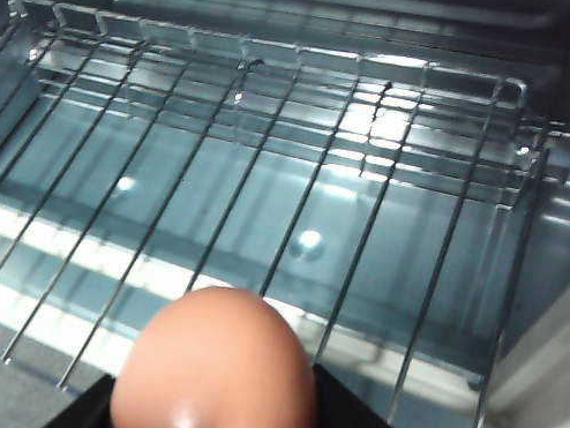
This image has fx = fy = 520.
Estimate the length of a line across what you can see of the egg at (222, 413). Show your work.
Actual size ≈ 3.7 cm
Edges: (111, 413), (314, 413)
Size in the image = 314 − 111 = 203 px
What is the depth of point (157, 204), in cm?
26.4
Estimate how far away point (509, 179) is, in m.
0.226
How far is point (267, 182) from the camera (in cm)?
25.6
